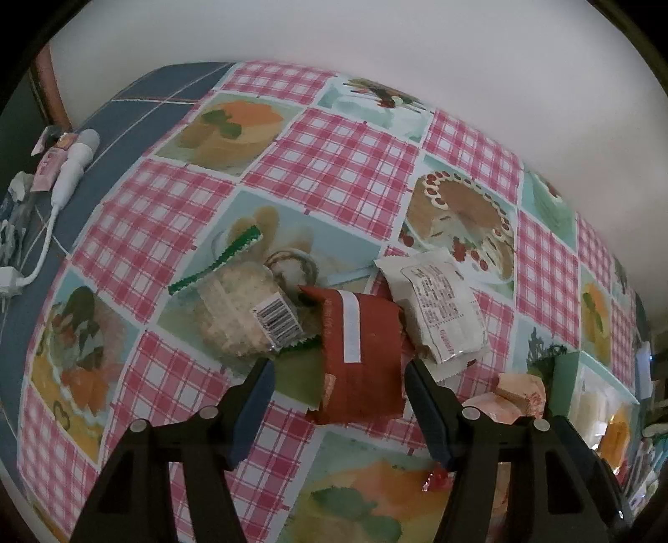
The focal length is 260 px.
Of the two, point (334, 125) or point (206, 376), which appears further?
point (334, 125)

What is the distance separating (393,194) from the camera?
198 mm

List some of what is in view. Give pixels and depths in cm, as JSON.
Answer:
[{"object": "white packet", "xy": [439, 309], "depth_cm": 14.9}, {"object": "red-brown snack packet", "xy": [360, 350], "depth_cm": 11.0}]

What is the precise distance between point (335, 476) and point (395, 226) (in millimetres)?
176

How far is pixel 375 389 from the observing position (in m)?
0.110

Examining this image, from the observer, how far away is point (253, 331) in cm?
12.5

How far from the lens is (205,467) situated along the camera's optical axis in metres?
0.045

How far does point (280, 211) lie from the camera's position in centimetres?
17.6

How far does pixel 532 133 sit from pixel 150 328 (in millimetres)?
461

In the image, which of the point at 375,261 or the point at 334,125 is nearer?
the point at 375,261

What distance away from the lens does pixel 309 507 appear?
0.113 m

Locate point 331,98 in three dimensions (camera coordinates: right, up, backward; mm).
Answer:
(-7, 208, -217)

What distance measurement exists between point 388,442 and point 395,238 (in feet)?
0.457

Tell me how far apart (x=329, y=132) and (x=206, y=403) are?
241mm

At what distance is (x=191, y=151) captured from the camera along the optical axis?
185 millimetres

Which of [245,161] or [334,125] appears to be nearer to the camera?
[245,161]

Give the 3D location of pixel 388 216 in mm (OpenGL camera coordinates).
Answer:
(39, 59, -189)

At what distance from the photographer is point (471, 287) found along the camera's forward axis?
0.591 feet
